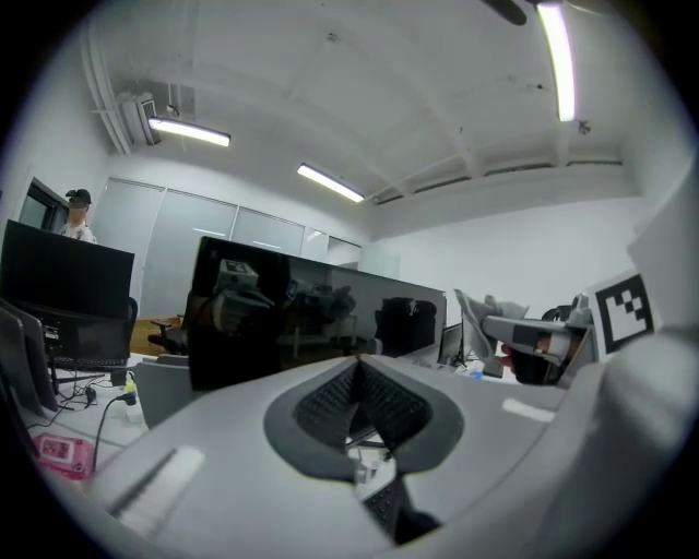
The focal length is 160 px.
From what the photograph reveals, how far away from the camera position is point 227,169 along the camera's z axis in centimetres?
196.6

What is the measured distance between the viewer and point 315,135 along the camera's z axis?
216.7cm

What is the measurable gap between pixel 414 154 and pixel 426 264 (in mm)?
1957

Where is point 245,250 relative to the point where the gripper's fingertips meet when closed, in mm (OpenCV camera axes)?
(-129, -83, 57)

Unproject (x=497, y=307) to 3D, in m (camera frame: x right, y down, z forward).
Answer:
(0.184, 0.039, 0.167)

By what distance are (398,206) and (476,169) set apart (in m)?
1.83

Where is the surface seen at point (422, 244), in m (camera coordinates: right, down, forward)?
(1.309, -0.605, 2.915)

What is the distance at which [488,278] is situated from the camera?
2.00 meters

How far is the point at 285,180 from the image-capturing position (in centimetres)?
259.5

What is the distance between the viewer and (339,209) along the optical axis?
335.0 centimetres

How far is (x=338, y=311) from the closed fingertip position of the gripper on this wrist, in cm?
14.5

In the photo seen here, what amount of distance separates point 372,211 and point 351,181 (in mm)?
979

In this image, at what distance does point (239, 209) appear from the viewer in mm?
2140

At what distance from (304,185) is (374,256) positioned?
196.6cm

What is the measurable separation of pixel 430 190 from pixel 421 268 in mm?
1606

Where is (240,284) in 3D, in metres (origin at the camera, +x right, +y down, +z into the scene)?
(-0.125, 0.009, 0.165)

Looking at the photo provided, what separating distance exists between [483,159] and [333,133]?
2.46 meters

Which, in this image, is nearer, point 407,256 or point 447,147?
point 447,147

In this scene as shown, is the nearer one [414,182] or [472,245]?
[472,245]

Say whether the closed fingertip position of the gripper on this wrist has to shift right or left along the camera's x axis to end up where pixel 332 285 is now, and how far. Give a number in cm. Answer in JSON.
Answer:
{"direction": "left", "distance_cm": 3.7}

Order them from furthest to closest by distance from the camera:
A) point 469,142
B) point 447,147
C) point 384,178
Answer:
point 384,178 > point 447,147 > point 469,142

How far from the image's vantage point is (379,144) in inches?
89.05

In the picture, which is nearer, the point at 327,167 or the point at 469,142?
the point at 469,142

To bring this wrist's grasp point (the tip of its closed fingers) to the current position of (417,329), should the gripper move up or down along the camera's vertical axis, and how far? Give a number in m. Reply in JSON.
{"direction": "down", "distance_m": 0.087}

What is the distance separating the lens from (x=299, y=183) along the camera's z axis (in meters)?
2.77

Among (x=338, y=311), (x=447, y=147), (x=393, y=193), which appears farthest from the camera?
(x=393, y=193)

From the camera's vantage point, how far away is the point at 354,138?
217.2 cm
